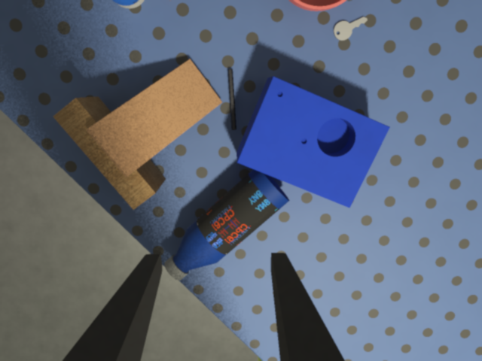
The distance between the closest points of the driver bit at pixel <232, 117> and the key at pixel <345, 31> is 12 centimeters.
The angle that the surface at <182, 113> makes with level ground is 32 deg.
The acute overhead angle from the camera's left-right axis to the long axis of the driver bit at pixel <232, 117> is 87 deg.
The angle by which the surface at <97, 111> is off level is 90 deg.
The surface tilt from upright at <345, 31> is 90 deg.
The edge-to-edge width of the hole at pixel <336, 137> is 4 centimeters.
